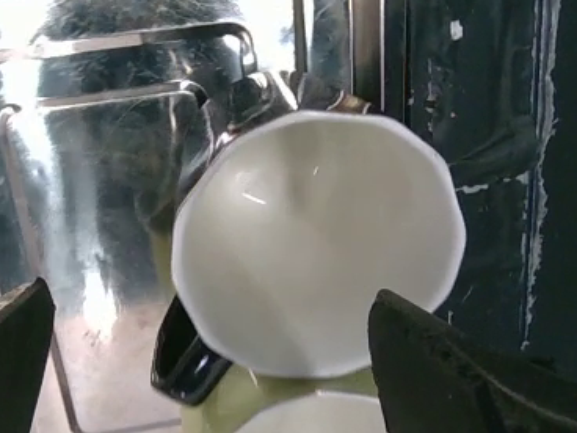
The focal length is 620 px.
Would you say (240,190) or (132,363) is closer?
(240,190)

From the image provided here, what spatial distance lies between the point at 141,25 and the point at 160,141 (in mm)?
49

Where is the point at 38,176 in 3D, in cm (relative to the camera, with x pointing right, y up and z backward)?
(-10.8, 1.7, -25.6)

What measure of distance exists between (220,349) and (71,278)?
0.415ft

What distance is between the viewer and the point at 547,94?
30.6cm

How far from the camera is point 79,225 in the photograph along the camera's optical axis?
268 millimetres

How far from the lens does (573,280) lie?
1.151 feet

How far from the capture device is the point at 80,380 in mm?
296

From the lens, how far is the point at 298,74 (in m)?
0.27

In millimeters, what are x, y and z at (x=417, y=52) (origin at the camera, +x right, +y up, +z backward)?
(57, 73, -285)

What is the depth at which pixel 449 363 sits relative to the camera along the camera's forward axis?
10.0 cm

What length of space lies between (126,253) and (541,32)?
214mm

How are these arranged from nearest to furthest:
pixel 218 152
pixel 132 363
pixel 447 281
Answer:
pixel 218 152 → pixel 447 281 → pixel 132 363

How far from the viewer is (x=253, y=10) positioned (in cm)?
25.5

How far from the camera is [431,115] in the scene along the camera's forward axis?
297mm

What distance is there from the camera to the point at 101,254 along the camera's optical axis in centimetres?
27.5

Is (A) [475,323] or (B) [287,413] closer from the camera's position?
(B) [287,413]

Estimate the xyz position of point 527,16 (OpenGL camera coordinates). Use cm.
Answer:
(10.7, 9.0, -29.1)

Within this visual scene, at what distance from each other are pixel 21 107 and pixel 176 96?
0.07 metres

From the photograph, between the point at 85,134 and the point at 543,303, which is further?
the point at 543,303

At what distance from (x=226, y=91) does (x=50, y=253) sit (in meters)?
0.11

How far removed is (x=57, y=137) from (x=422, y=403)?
0.20m

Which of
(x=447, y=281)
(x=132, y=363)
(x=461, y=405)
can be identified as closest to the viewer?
(x=461, y=405)
